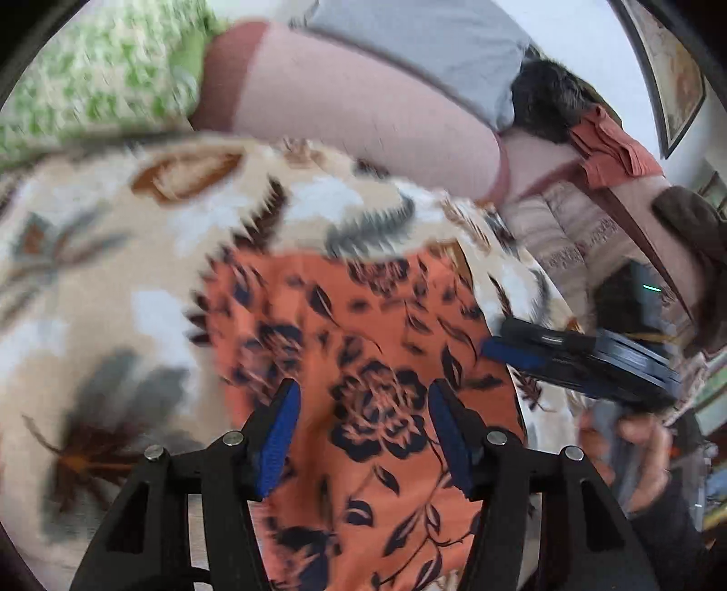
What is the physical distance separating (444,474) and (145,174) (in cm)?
39.5

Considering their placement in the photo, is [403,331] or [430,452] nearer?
[430,452]

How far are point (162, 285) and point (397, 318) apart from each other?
0.187 meters

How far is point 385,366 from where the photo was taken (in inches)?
6.97

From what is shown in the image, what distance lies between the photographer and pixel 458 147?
532 millimetres

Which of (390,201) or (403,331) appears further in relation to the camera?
(390,201)

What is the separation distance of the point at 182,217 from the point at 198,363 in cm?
15.1

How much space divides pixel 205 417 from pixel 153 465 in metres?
0.099

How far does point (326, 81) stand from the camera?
0.355 metres

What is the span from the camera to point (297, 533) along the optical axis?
3.73 inches

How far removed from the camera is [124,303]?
0.495 feet

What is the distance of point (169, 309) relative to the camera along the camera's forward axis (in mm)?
170

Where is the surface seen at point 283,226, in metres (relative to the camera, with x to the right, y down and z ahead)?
(-0.083, -0.091, 0.274)

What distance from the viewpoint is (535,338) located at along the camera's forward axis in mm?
208

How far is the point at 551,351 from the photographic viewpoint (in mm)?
199

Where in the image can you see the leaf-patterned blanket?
[113,281]

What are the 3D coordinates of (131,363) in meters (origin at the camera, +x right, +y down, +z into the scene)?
(-0.152, 0.033, 0.136)

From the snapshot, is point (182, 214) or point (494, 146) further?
point (494, 146)
